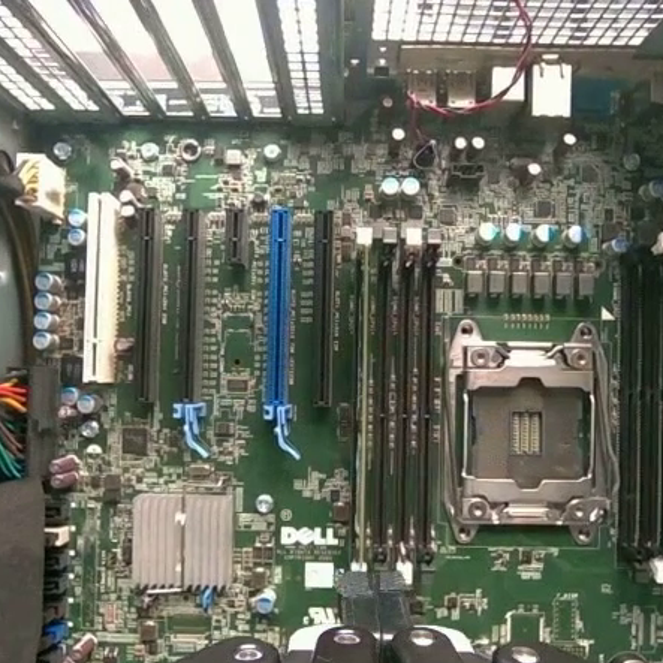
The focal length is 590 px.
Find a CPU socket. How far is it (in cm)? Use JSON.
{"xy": [521, 418], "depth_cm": 27.5}
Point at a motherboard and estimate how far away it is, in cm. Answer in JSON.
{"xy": [406, 344], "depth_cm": 27.7}
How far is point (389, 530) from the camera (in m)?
0.273
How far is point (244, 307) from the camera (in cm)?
28.0
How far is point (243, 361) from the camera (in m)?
0.279
